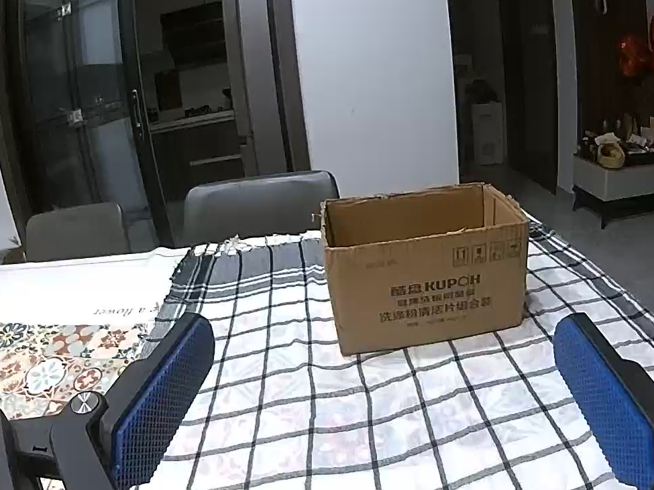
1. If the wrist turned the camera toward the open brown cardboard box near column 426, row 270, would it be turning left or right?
Right.
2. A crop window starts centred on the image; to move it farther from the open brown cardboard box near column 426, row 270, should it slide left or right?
Left.
